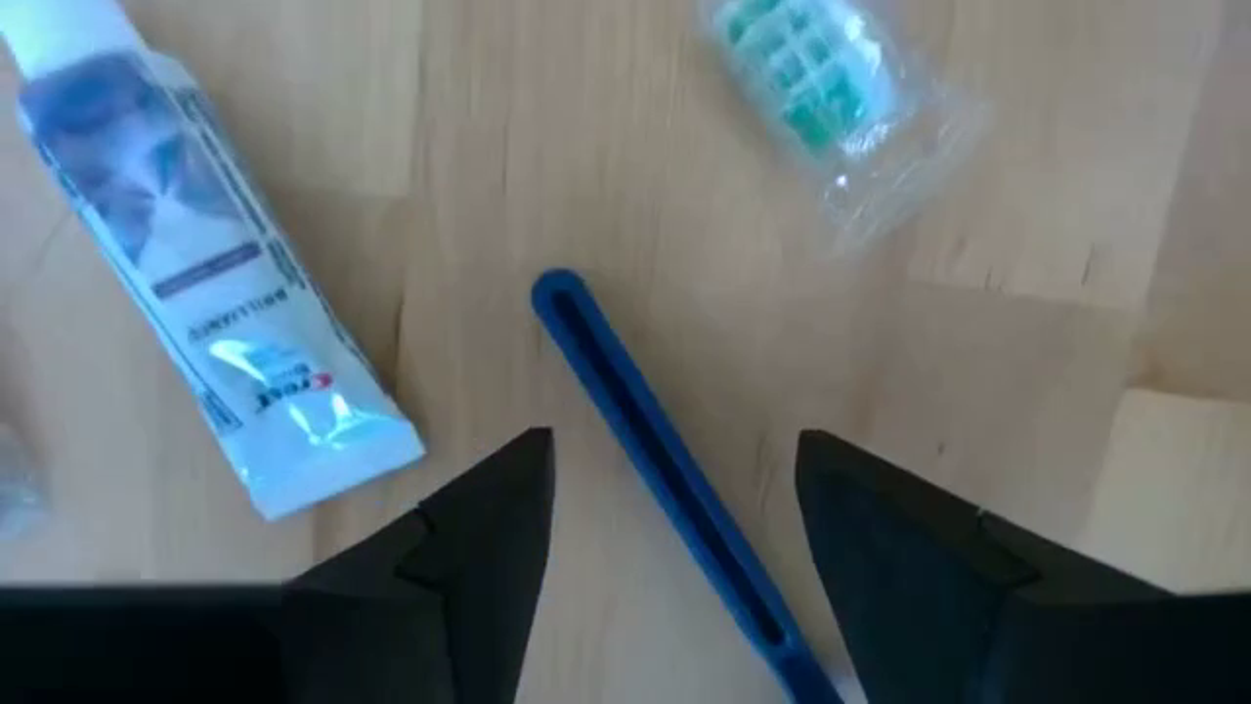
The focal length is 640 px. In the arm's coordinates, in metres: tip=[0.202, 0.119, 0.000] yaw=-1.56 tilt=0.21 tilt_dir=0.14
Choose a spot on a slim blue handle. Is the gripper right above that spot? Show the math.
Slim blue handle: pixel (636, 423)
Going straight down, the gripper lands at: (681, 438)
Offset right in the image ≈ -0.008 m
Offset up in the image ≈ 0.003 m
Image right, in the arm's axes = (cos(yaw), sin(yaw)) = (cos(-1.56), sin(-1.56)) = (0.011, -1.000)
Image up, in the arm's axes = (-sin(yaw), cos(yaw)) = (1.000, 0.011)
Move = offset right × image right + offset up × image up = -0.008 × (0.011, -1.000) + 0.003 × (1.000, 0.011) = (0.003, 0.008) m
Goal = tip + move = (0.202, 0.119) + (0.003, 0.008) = (0.205, 0.127) m
Length of the move = √(0.003² + 0.008²) = 0.009 m
Lined up (within 0.02 m)? 0.009 < 0.02, so yes
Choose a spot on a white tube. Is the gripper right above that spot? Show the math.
White tube: pixel (196, 255)
Going straight down, the gripper lands at: (681, 438)
Offset right in the image ≈ -0.081 m
Offset up in the image ≈ 0.034 m
Image right, in the arm's axes = (cos(yaw), sin(yaw)) = (cos(-1.56), sin(-1.56)) = (0.011, -1.000)
Image up, in the arm's axes = (-sin(yaw), cos(yaw)) = (1.000, 0.011)
Move = offset right × image right + offset up × image up = -0.081 × (0.011, -1.000) + 0.034 × (1.000, 0.011) = (0.033, 0.081) m
Goal = tip + move = (0.202, 0.119) + (0.033, 0.081) = (0.235, 0.200) m
Length of the move = √(0.033² + 0.081²) = 0.087 m
Lined up (within 0.02 m)? 0.087 ≥ 0.02, so no
